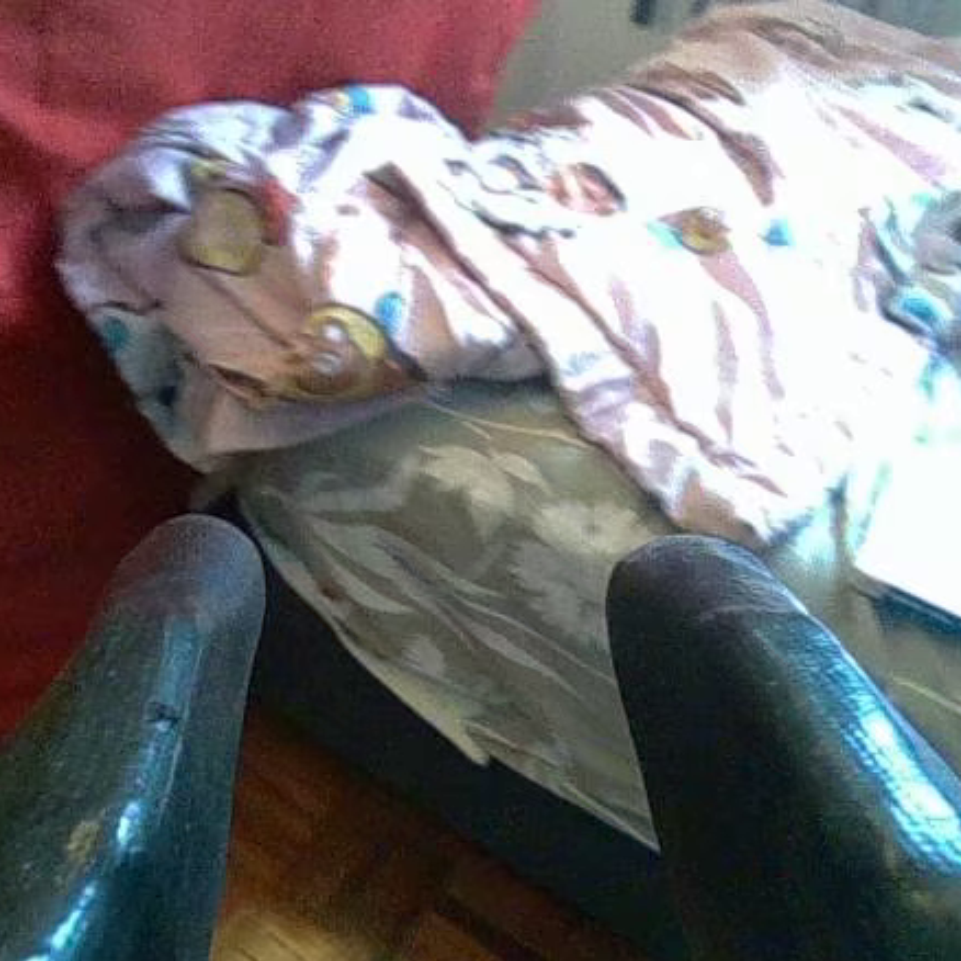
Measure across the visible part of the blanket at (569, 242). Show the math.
Physical size ≈ 62.1 cm
Endpoints: (92, 176), (905, 290)
Size in pixels = √((905 − 92)² + (290 − 176)²) = 821 px
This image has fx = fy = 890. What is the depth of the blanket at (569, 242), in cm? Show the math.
Depth = focal length × physical size ÷ size in pixels = 890 × 62.1 ÷ 821 = 67.3 cm
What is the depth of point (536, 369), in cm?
58.4
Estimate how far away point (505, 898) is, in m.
0.79
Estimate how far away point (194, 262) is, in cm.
60.9
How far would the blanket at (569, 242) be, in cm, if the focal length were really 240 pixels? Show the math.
Depth = focal length × physical size ÷ size in pixels = 240 × 62.1 ÷ 821 = 18.2 cm
